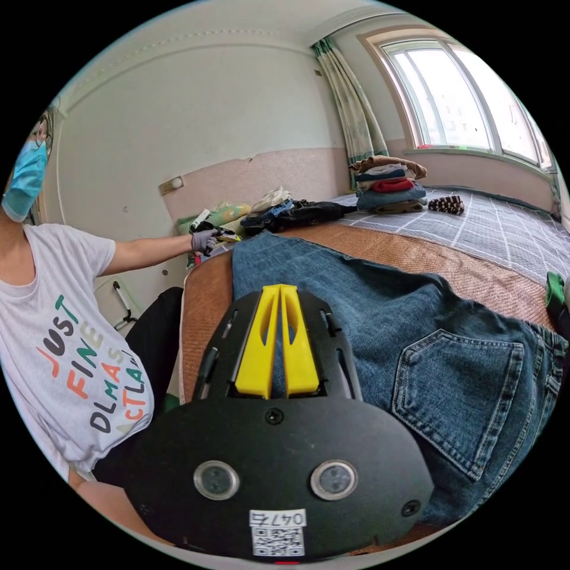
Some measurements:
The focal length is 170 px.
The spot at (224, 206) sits 1.75 meters from the camera.
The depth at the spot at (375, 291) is 0.41 meters.
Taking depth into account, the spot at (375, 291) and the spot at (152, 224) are 2.33 meters apart.
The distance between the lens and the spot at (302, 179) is 2.16 meters.
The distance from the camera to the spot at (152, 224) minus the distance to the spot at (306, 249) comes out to 0.79 meters.
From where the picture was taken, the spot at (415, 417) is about 0.15 meters away.
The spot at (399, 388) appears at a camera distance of 0.21 meters.
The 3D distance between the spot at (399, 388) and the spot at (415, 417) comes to 0.06 meters.
